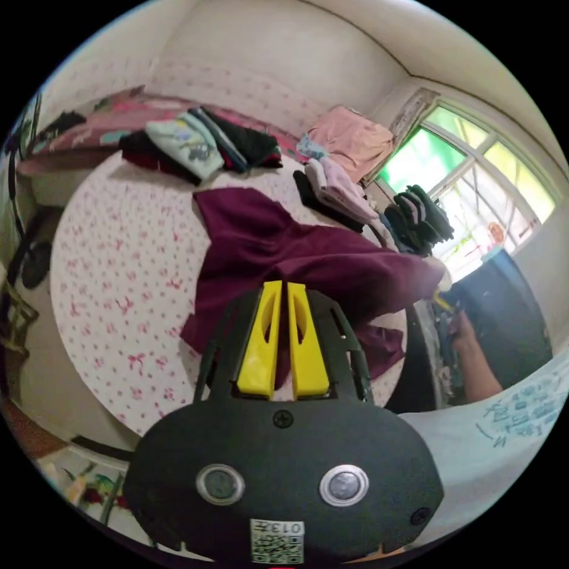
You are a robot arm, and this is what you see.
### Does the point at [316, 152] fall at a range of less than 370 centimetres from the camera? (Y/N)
Y

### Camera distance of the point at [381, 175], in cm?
182 centimetres

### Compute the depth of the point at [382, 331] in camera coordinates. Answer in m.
0.50 metres

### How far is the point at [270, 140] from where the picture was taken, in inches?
23 inches

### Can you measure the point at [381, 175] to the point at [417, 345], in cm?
220 centimetres

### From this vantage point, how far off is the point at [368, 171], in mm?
1681 millimetres

